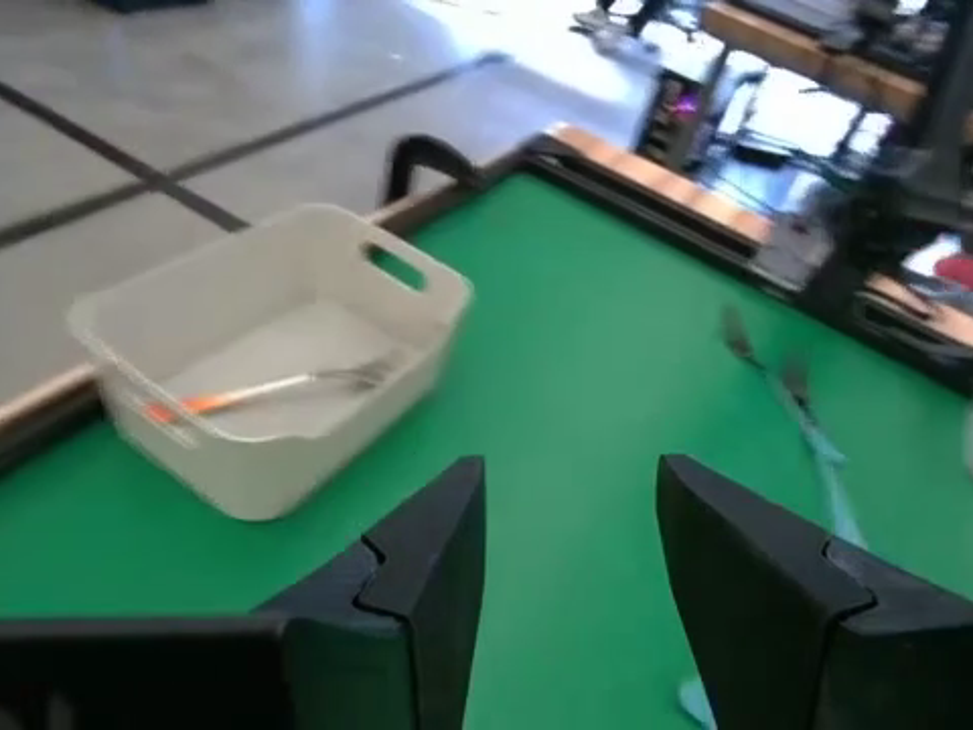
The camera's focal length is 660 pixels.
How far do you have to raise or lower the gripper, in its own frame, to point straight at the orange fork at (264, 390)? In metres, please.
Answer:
0.099 m down.
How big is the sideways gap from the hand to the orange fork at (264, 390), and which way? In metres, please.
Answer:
0.170 m to the left.
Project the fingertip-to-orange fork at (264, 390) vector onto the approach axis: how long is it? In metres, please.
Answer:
Approximately 0.292 m.
